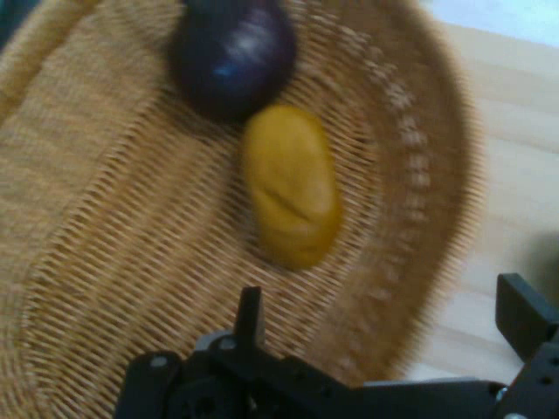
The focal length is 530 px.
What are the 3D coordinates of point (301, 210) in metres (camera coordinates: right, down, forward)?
(0.011, 0.001, 0.272)

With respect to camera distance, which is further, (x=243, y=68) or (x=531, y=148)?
(x=531, y=148)

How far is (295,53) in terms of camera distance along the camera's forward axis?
0.297m

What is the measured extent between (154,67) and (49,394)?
213mm

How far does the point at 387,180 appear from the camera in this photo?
1.055 feet

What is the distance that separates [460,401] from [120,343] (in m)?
0.257

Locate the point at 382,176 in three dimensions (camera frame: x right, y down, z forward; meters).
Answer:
(0.062, -0.020, 0.324)

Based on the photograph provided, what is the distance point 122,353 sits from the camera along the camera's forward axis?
31.9 cm

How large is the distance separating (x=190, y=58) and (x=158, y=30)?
0.073 m

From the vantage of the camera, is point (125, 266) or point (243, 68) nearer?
point (243, 68)

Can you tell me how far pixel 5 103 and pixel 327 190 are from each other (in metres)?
0.189

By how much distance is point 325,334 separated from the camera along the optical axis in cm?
30.8

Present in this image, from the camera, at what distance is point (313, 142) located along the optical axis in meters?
0.277

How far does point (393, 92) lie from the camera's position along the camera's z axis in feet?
1.025

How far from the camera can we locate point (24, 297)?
12.98 inches

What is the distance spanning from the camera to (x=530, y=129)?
1.074ft

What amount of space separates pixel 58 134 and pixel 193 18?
117mm

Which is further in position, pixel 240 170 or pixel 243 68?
pixel 240 170

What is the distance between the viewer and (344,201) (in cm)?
32.5

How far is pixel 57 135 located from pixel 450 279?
247mm

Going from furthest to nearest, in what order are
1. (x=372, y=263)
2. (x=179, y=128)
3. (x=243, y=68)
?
(x=179, y=128)
(x=372, y=263)
(x=243, y=68)

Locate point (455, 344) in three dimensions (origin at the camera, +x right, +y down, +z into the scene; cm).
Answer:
(10.1, 7.8, 30.7)

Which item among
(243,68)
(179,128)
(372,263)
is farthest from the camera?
(179,128)
